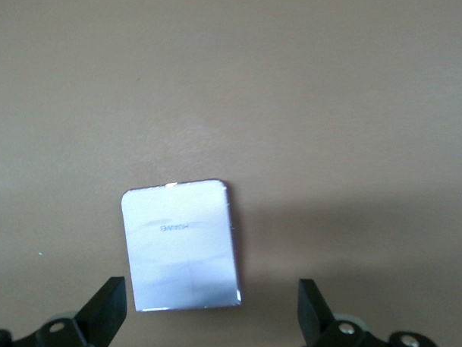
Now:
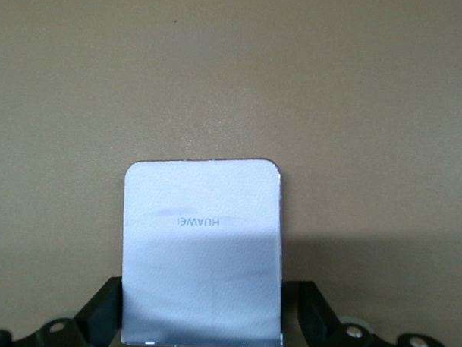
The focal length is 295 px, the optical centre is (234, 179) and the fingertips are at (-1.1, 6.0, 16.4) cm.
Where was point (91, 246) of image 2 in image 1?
[107, 251]
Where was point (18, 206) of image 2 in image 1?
[52, 231]
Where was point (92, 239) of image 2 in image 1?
[107, 247]
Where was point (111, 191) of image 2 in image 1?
[114, 212]
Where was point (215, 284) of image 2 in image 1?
[191, 267]
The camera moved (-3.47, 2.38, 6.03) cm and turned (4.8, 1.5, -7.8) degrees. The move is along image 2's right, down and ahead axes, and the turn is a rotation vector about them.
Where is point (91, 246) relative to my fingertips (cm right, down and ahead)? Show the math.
Same point in image 1: (107, 251)
Lens distortion: small
Without the rotation = (107, 251) rotated by (-4.8, -1.5, 7.8) degrees = (84, 260)
Disparity in y = 260 - 246 = 14 px
Pixels from centre = 260 - 179 = 81 px
Depth = (focal length · move down - pixels from centre · move ahead) / disparity = (295 · 2.38 - 81 · 6.03) / 14 = (702.1 - 488.43) / 14 = 213.67 / 14 = 15.3 cm
Right of the camera = (x - centre x) · depth / focal length = (91 - 234) · 15.3 / 295 = -7.4 cm
Down from the camera = (y - centre y) · depth / focal length = (246 - 179) · 15.3 / 295 = 3.5 cm
Offset = (right, down, depth) - fingertips = (-7.4, 3.5, 15.3) - (-1.1, 6.0, 16.4) = (-6.3, -2.5, -1.1) cm
Between the fingers? no
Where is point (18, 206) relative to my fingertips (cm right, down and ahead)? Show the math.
Same point in image 1: (52, 231)
Lens distortion: small
Without the rotation = (52, 231) rotated by (-4.8, -1.5, 7.8) degrees = (31, 231)
Disparity in y = 231 - 206 = 25 px
Pixels from centre = 231 - 179 = 52 px
Depth = (focal length · move down - pixels from centre · move ahead) / disparity = (295 · 2.38 - 52 · 6.03) / 25 = (702.1 - 313.56) / 25 = 388.54 / 25 = 15.5 cm
Right of the camera ≈ -11.5 cm
Down from the camera ≈ 1.4 cm
Offset = (right, down, depth) - fingertips = (-11.5, 1.4, 15.5) - (-1.1, 6.0, 16.4) = (-10.4, -4.6, -0.9) cm
Between the fingers? no
